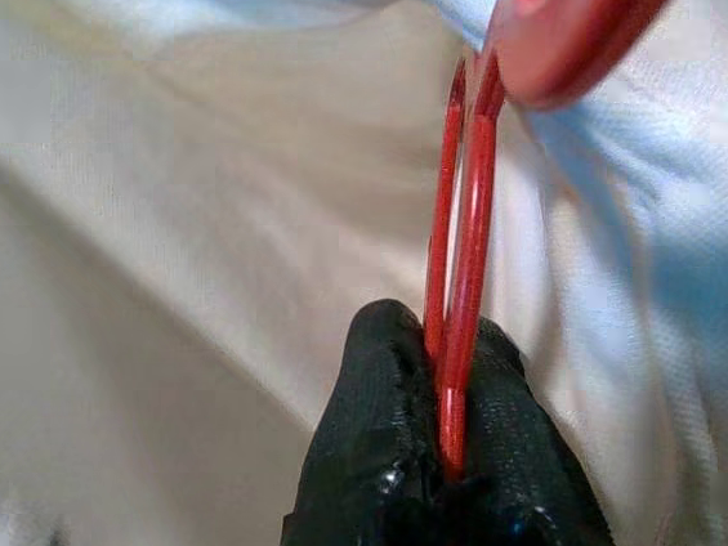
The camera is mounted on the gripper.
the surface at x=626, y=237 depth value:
70 mm
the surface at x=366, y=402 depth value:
64 mm
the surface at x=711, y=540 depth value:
69 mm
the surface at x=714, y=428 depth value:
66 mm
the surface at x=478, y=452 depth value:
62 mm
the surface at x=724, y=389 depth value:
63 mm
